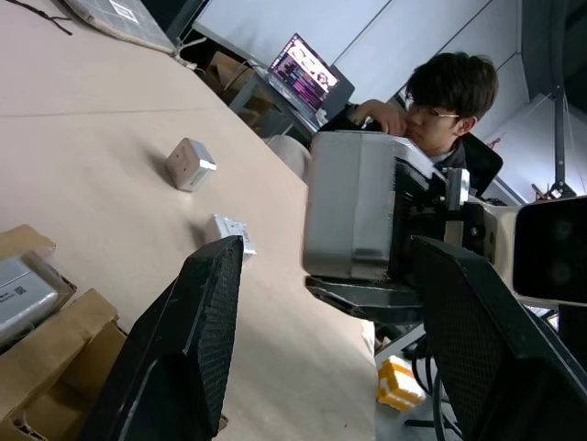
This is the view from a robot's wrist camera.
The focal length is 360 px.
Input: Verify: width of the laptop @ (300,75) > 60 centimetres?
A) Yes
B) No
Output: B) No
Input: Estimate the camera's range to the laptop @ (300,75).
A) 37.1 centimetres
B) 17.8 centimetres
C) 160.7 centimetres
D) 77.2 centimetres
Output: C) 160.7 centimetres
